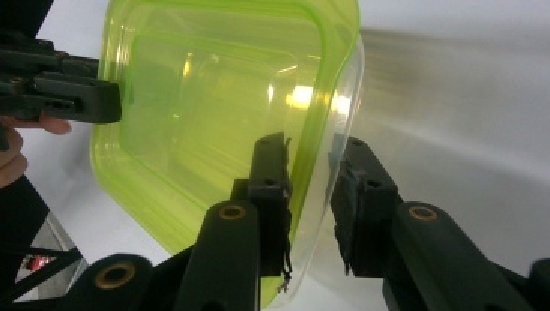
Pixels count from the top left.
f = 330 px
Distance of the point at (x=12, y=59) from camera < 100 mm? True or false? false
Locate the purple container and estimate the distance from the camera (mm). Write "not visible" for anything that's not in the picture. not visible
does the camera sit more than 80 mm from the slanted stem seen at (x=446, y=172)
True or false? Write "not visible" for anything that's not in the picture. not visible
